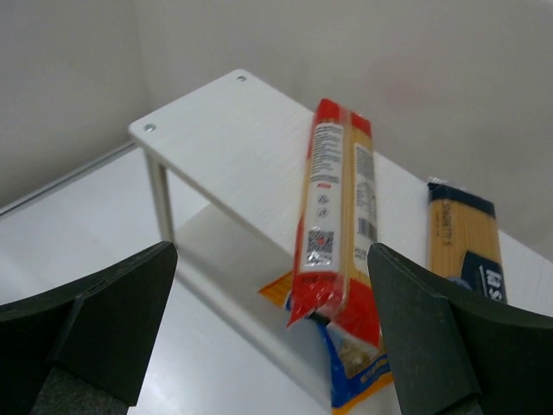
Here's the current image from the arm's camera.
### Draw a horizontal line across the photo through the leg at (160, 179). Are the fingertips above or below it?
Below.

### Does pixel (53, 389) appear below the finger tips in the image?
Yes.

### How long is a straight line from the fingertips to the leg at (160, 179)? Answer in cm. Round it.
35 centimetres.

